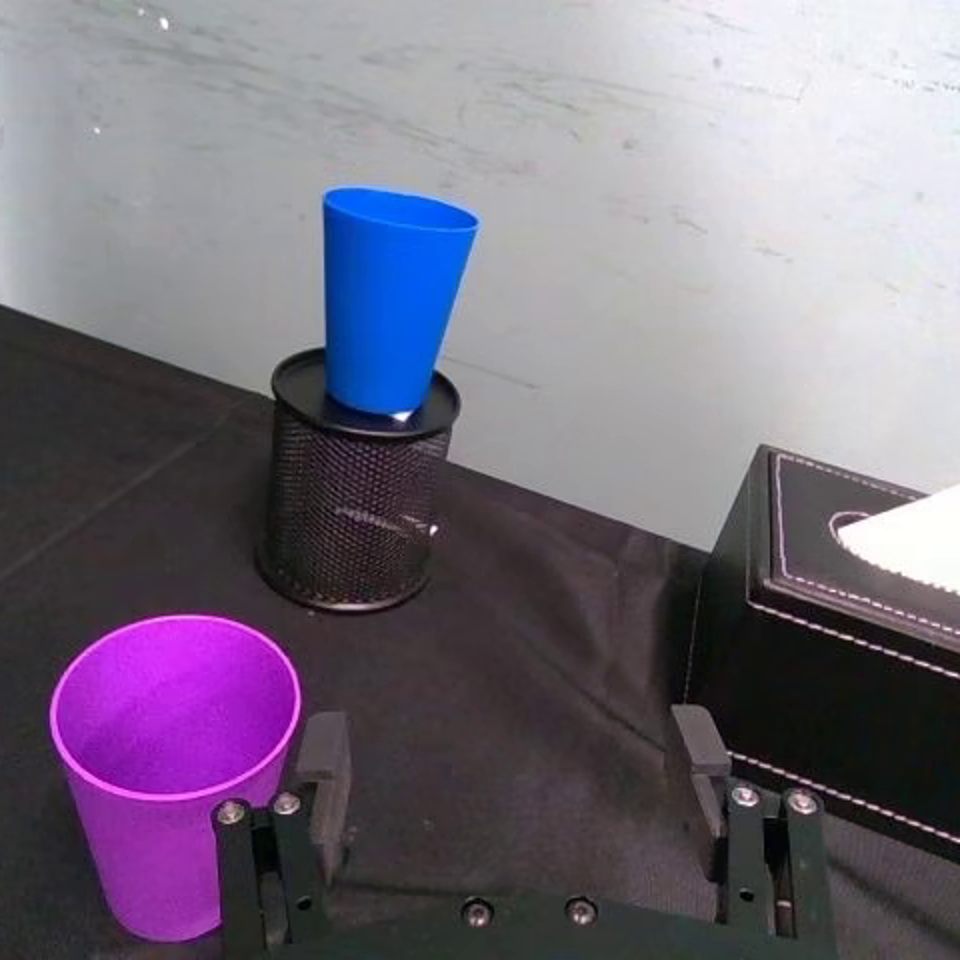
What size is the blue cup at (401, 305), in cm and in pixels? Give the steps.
Real span ≈ 9.5 cm
Opposite edges: (401, 195), (401, 413)
Span in the image = 413 - 195 = 218 px
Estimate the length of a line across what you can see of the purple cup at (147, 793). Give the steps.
Real span ≈ 8.6 cm
Opposite edges: (110, 907), (207, 616)
Span in the image = √((207 - 110)² + (907 - 616)²) = 307 px
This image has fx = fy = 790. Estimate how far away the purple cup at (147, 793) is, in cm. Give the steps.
Distance = focal length × real span / span in the image = 790 × 8.6 / 307 = 22.1 cm
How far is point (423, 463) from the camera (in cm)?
33.9
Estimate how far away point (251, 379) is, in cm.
88.8
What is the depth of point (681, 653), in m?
0.38
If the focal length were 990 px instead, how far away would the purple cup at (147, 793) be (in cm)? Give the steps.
Distance = focal length × real span / span in the image = 990 × 8.6 / 307 = 27.7 cm
